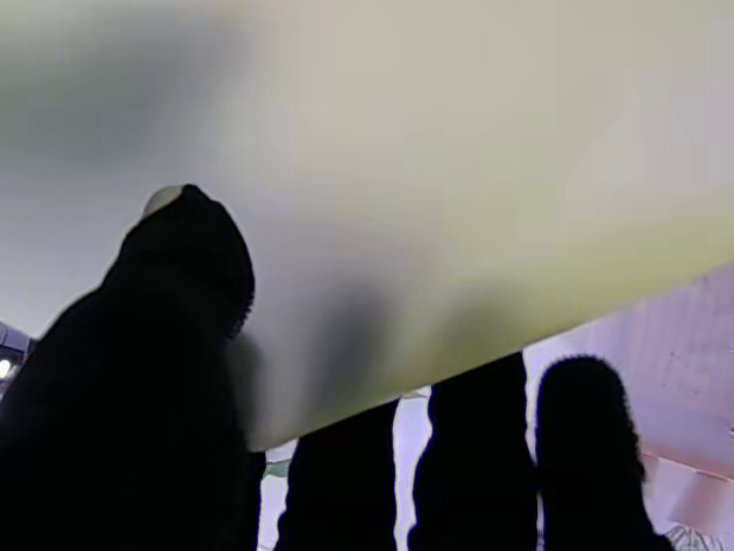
The camera is separated from the spot at pixel x=721, y=506 by 560 mm.
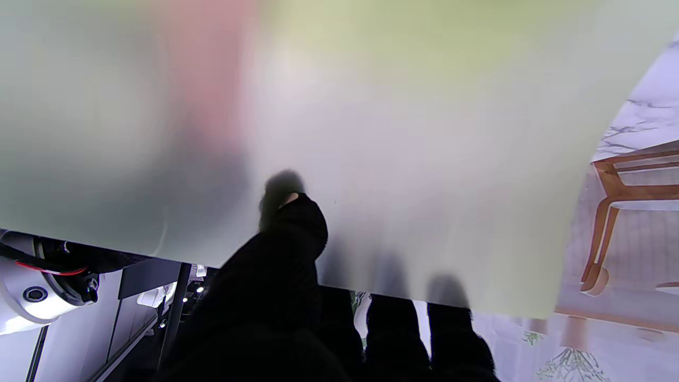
The camera is separated from the spot at pixel x=639, y=163 by 444 mm.
